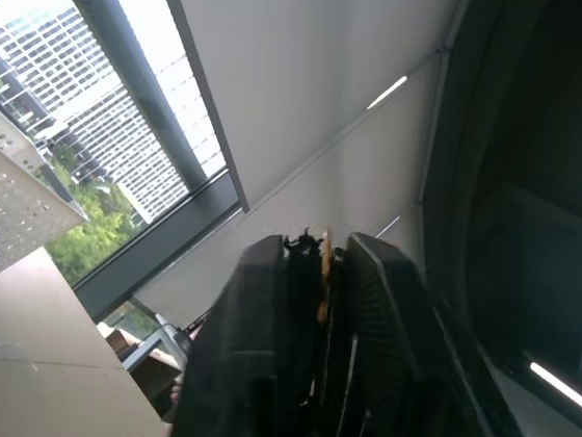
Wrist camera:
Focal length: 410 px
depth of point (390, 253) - 7.7 centimetres
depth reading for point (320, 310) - 8.4 centimetres
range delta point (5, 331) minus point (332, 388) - 34.3 centimetres
